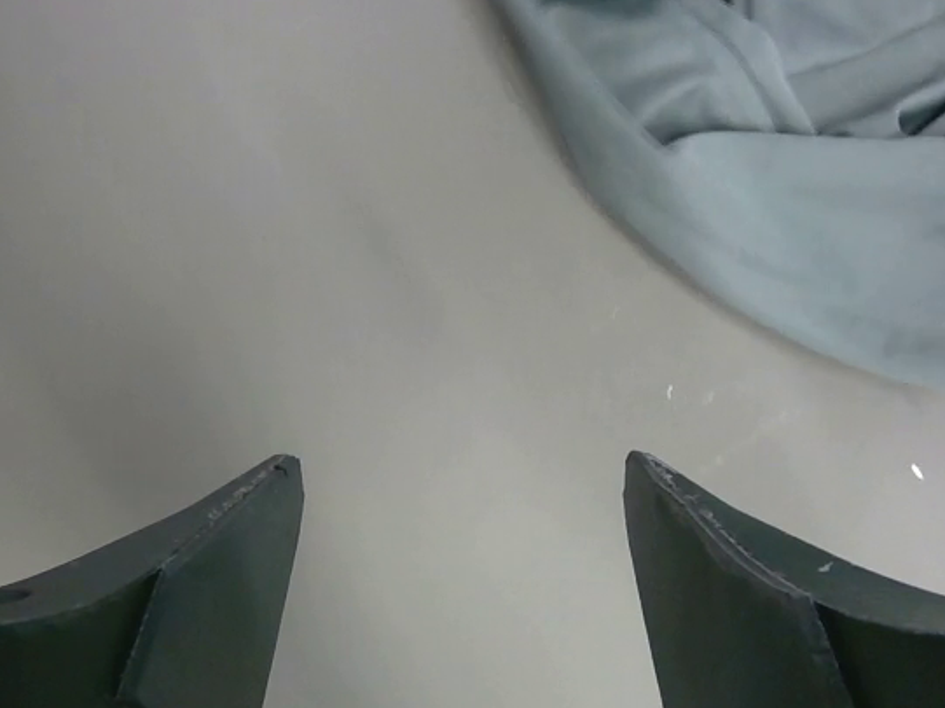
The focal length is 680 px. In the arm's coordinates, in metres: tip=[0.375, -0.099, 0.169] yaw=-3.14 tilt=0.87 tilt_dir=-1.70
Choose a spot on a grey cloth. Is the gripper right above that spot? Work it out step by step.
Grey cloth: pixel (790, 124)
Spot straight below the gripper: (410, 425)
Offset right in the picture ≈ 0.177 m
Offset up in the picture ≈ 0.138 m
Picture right, in the arm's axes = (cos(yaw), sin(yaw)) = (cos(-3.14), sin(-3.14)) = (-1.000, -0.002)
Picture up, in the arm's axes = (-sin(yaw), cos(yaw)) = (0.002, -1.000)
Move = offset right × picture right + offset up × picture up = 0.177 × (-1.000, -0.002) + 0.138 × (0.002, -1.000) = (-0.177, -0.138) m
Goal = tip + move = (0.375, -0.099) + (-0.177, -0.138) = (0.198, -0.237) m
Distance to move = √((-0.177)² + (-0.138)²) = 0.224 m
Lined up (within 0.02 m)? 0.224 ≥ 0.02, so no
